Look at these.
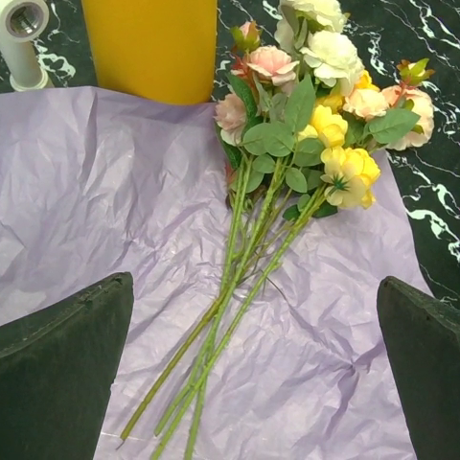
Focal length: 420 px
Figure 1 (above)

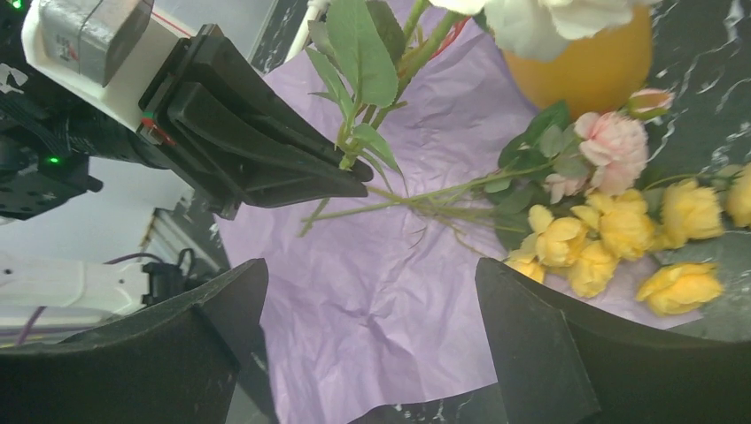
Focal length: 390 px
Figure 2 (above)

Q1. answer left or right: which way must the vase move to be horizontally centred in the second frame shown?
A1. left

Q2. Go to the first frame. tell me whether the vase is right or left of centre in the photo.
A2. left

